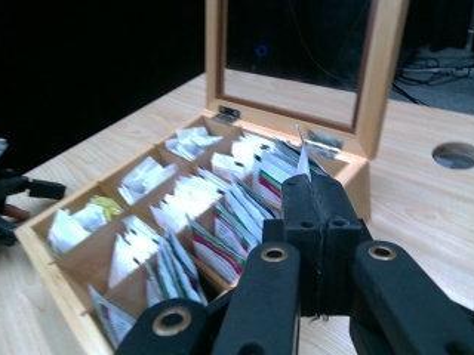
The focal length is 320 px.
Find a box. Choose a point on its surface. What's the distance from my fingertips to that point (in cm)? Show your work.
Where the fingertips would meet: pixel (307, 196), depth ≈ 11.2 cm
Box: pixel (292, 110), depth ≈ 31.6 cm
Ahead = object depth - fingertip depth = 31.6 - 11.2 = 20.4 cm
Right of the fingertips ≈ 0.1 cm
Down from the fingertips ≈ -7.2 cm
Total distance = sqrt(ahead^2 + right^2 + down^2) = sqrt(20.4^2 + 0.1^2 + (-7.2)^2) = 21.6 cm
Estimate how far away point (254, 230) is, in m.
0.22
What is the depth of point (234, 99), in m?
0.37
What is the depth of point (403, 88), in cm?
177.3
